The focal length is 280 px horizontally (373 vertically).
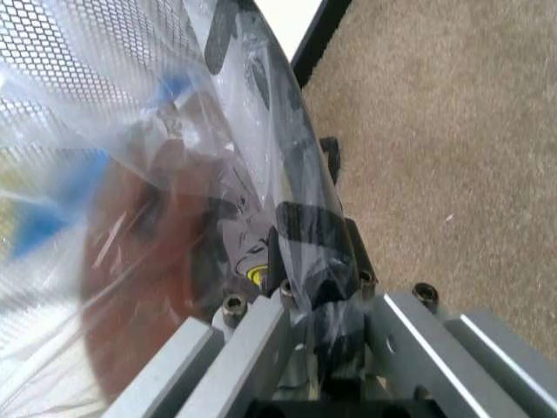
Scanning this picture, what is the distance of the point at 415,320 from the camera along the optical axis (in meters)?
0.076

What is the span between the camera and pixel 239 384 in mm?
61

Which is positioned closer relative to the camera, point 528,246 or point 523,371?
point 523,371

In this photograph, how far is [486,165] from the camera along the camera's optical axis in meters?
0.332

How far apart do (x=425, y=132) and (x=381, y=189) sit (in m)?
0.079

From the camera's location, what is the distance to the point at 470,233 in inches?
13.06

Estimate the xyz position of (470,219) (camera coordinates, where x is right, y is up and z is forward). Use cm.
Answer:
(23.1, -0.8, 33.4)

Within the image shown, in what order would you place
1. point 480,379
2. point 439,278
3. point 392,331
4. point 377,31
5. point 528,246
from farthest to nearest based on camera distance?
point 377,31, point 439,278, point 528,246, point 392,331, point 480,379

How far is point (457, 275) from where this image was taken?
13.11 inches

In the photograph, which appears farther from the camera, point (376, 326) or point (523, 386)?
point (376, 326)

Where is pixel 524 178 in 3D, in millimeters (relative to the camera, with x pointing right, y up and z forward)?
(272, 26, 308)

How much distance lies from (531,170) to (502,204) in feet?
0.121

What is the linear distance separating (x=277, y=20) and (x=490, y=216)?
1.142ft

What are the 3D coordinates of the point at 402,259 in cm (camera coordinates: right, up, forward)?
(16.7, -4.9, 37.5)

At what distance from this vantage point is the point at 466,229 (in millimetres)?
335

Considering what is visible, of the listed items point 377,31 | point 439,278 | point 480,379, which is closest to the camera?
point 480,379

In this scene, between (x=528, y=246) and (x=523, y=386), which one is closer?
(x=523, y=386)

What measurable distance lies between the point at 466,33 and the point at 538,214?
191 mm

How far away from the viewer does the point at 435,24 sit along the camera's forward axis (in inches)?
15.38

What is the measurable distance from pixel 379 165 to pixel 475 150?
11.7 centimetres

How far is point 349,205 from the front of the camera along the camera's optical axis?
0.432 meters

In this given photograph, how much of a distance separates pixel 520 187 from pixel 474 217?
0.048 meters

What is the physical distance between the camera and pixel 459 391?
0.191 ft
